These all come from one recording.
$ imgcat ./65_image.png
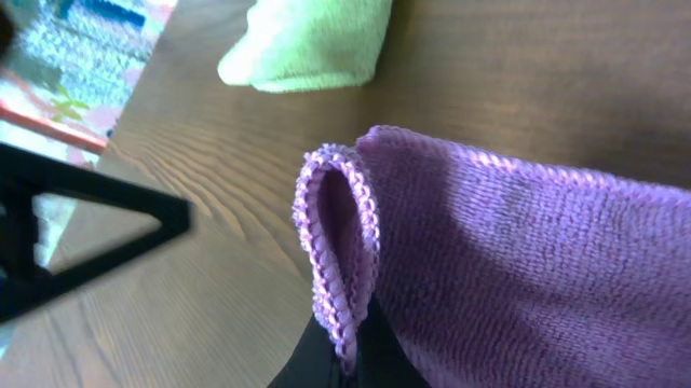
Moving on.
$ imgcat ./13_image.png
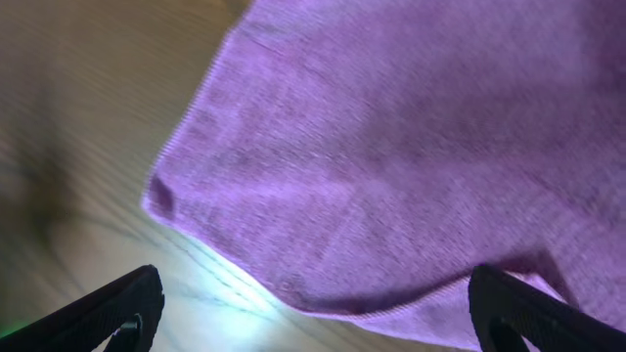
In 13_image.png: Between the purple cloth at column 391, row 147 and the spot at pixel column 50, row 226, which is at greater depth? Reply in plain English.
the spot at pixel column 50, row 226
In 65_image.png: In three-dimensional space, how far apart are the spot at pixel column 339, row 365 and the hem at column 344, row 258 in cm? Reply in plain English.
My estimate is 2.4 cm.
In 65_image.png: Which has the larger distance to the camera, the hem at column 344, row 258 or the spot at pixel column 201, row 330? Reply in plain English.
Looks like the spot at pixel column 201, row 330.
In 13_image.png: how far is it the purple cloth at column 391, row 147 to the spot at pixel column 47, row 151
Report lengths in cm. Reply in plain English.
approx 27.2 cm
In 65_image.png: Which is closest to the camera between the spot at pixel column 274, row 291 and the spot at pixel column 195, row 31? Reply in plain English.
I'd say the spot at pixel column 274, row 291.
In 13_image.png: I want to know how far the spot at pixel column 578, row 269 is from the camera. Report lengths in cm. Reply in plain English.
About 18.4 cm.
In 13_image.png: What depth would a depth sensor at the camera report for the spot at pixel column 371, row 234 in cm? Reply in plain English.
Its depth is about 20.7 cm.
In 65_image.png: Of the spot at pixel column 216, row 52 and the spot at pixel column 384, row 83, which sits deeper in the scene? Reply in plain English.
The spot at pixel column 216, row 52 is more distant.
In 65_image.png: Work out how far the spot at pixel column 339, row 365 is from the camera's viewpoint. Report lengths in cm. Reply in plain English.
It's about 6.2 cm away.
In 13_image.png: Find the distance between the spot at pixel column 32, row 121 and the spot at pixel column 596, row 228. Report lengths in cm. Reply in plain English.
About 40.4 cm apart.
